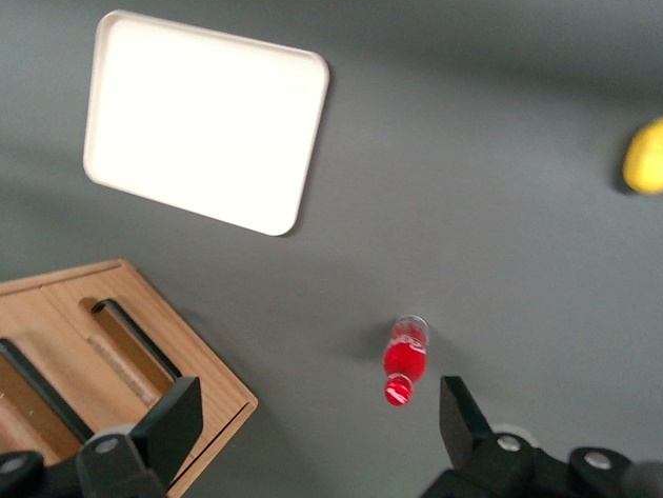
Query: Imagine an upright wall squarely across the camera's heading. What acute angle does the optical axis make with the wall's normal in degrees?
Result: 73
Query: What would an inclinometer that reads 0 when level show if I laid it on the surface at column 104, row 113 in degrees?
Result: 1
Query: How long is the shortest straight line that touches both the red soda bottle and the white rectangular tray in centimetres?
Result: 20.9
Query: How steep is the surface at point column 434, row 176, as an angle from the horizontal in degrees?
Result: 0
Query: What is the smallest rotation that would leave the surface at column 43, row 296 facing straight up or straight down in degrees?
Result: 89
